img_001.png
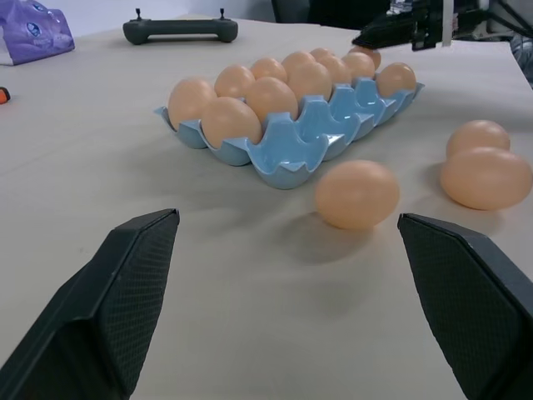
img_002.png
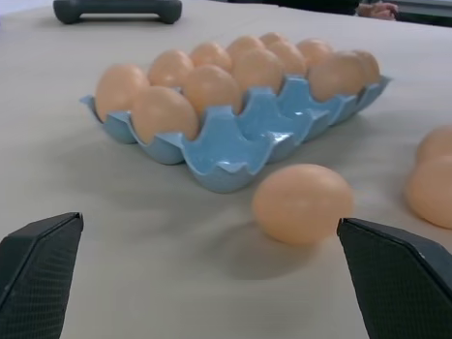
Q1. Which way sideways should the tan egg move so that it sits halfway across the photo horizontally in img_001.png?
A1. left

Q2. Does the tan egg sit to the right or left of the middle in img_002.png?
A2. right

